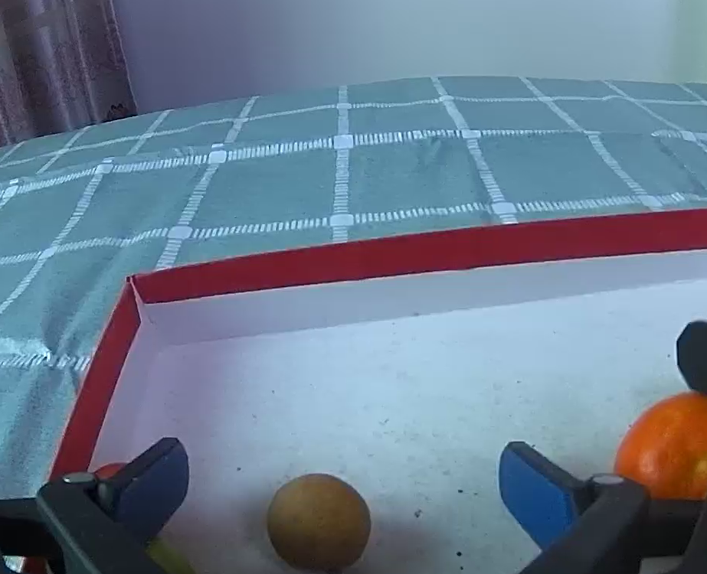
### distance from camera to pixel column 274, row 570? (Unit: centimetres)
14.2 centimetres

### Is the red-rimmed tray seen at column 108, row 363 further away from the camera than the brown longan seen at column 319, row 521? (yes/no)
yes

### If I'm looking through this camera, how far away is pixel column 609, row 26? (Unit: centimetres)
87.9 centimetres

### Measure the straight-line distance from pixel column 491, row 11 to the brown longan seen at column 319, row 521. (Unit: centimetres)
100.7 centimetres

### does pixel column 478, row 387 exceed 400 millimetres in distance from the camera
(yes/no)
no

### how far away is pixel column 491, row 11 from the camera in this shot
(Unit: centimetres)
92.9 centimetres

